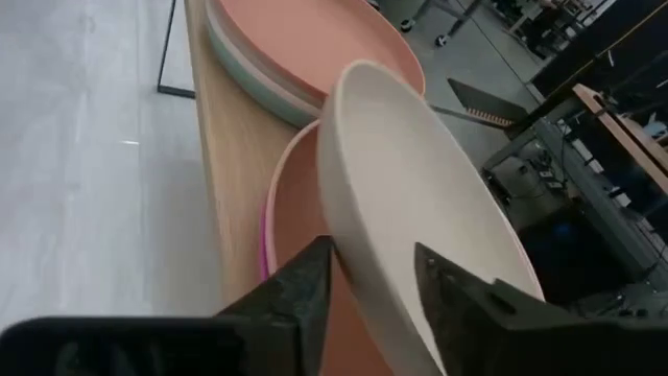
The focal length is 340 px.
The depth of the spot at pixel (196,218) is 323 mm.
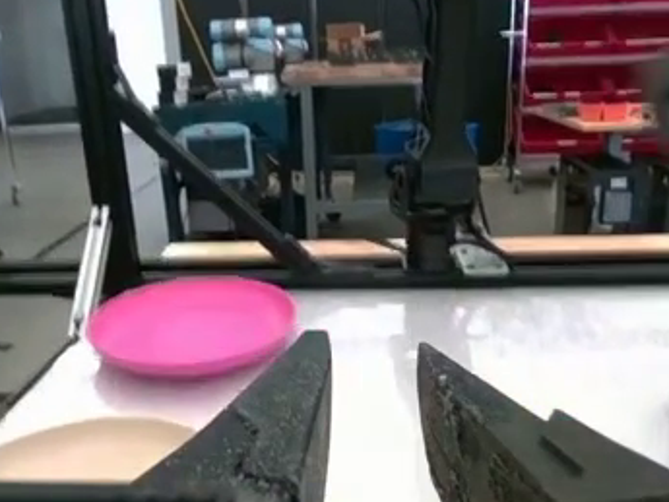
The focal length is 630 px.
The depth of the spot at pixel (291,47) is 2887 mm.
